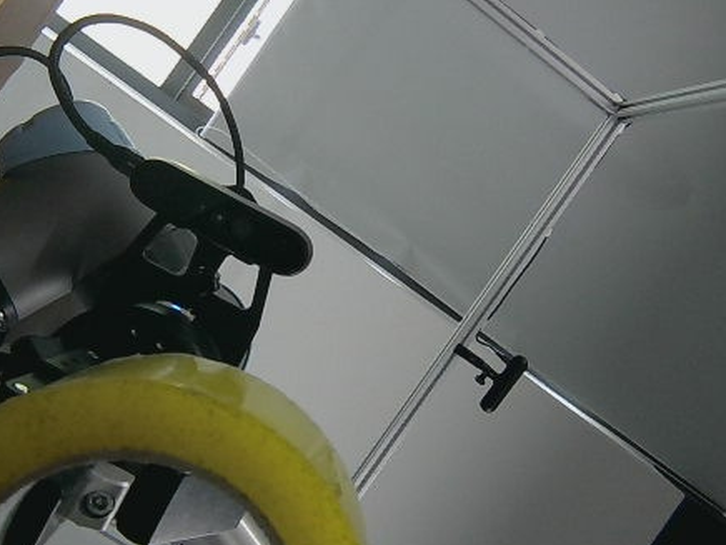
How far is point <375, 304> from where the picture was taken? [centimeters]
About 264.7 cm.
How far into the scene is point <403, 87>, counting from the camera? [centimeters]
About 263.2 cm.
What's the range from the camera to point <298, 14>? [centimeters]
About 256.3 cm.
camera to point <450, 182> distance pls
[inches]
About 105.6 in.
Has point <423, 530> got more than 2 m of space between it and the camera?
Yes.
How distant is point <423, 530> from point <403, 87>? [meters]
About 1.517 m.
